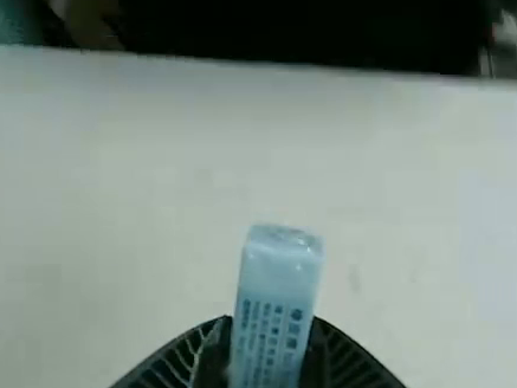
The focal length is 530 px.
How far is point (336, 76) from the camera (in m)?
0.46
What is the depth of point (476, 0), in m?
0.53
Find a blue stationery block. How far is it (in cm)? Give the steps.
Position in the image: (270, 351)
Edge pixels: (230, 355), (301, 365)
Size in pixels = √((301 - 230)² + (365 - 355)²) = 72 px
Actual size ≈ 1.7 cm
Depth = focal length · actual size / size in pixels = 530 · 1.7 / 72 = 12.5 cm
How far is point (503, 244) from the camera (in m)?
0.38
